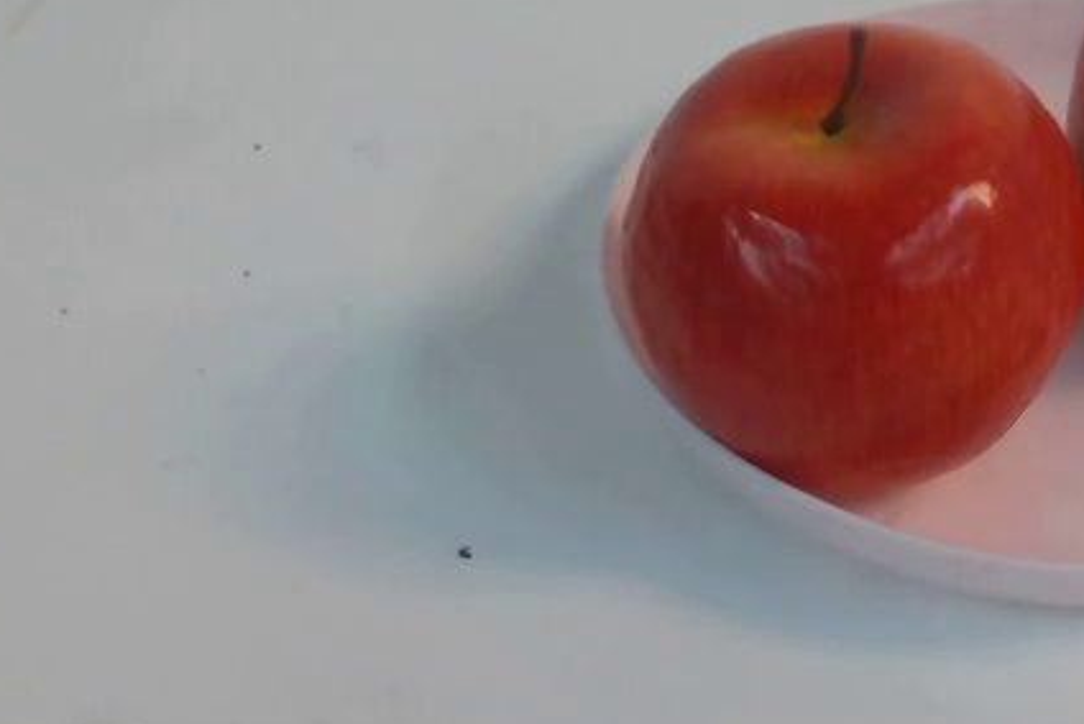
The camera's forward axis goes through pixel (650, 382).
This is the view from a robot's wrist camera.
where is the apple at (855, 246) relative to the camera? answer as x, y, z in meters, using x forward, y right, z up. (0.237, 0.031, 0.021)
